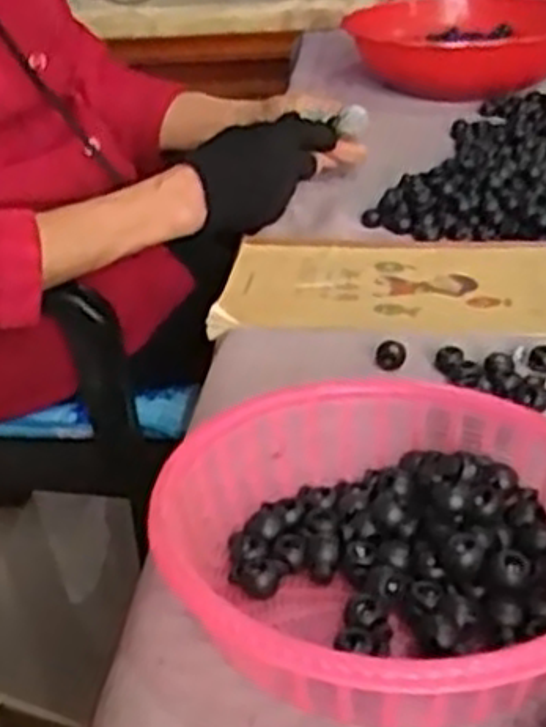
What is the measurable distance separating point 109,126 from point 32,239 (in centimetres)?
29.3

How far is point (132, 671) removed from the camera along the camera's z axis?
38.5 cm

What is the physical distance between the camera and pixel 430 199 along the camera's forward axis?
0.818 meters

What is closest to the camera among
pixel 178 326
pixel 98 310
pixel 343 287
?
pixel 343 287

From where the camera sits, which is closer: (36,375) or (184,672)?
(184,672)

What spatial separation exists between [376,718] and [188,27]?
5.577 feet

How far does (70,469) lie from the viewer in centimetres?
93.0

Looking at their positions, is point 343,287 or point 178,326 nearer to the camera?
point 343,287

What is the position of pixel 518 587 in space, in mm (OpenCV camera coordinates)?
(88, 81, 396)

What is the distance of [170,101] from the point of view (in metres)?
1.040

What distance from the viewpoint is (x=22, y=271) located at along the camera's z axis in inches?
29.11

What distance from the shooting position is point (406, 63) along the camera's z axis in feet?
3.448

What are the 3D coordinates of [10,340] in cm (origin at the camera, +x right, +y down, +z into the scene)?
(-23.2, -2.0, 91.0)

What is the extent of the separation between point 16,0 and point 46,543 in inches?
35.77

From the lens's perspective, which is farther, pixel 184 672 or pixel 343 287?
pixel 343 287

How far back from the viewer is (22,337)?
0.906m

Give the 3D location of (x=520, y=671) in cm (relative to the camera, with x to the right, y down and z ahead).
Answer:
(7.2, 9.1, 32.2)

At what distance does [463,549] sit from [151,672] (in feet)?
0.410

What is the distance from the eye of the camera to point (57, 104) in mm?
864

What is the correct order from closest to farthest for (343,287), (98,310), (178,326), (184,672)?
(184,672) < (343,287) < (98,310) < (178,326)

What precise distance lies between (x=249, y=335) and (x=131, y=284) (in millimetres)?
314

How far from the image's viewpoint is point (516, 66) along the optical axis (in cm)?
105.3
